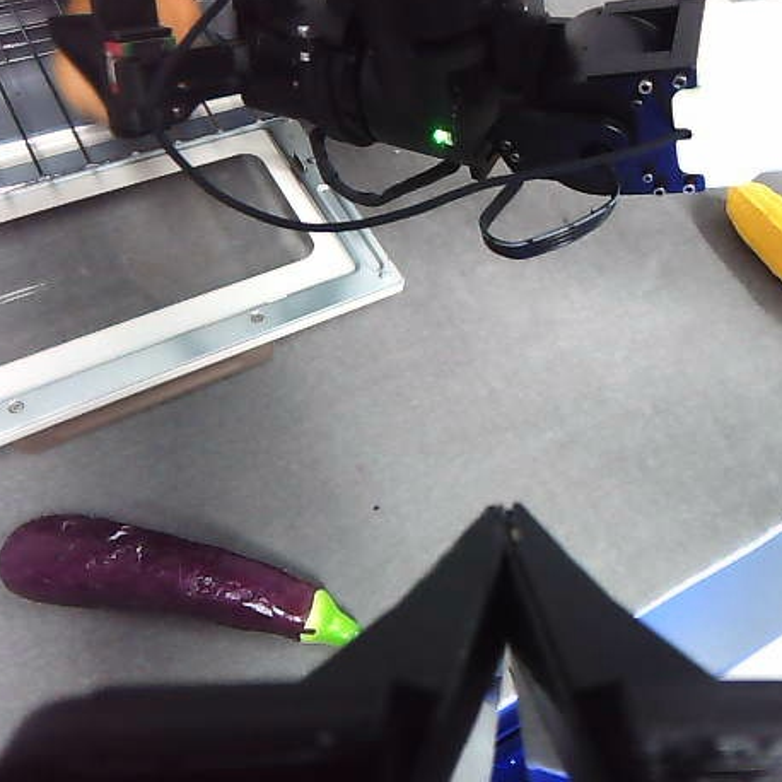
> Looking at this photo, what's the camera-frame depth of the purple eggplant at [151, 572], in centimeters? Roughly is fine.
37
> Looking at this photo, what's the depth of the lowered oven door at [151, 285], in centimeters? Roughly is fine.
47
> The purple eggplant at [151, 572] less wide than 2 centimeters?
no
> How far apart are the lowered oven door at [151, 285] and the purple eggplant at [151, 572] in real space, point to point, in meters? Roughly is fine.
0.19
